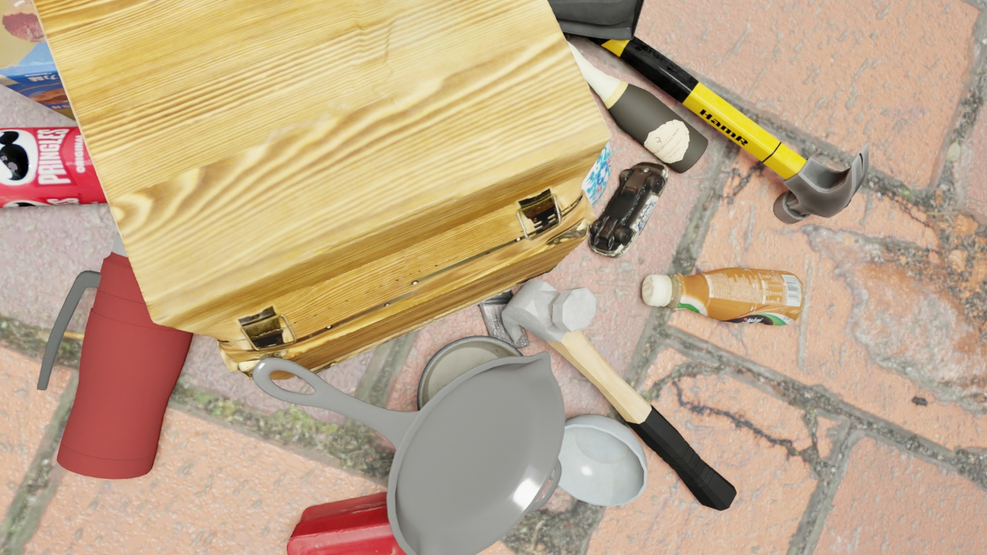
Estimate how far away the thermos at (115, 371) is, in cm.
61.1
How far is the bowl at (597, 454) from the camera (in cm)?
70.9
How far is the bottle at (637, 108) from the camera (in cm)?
72.5
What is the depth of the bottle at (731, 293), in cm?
74.2
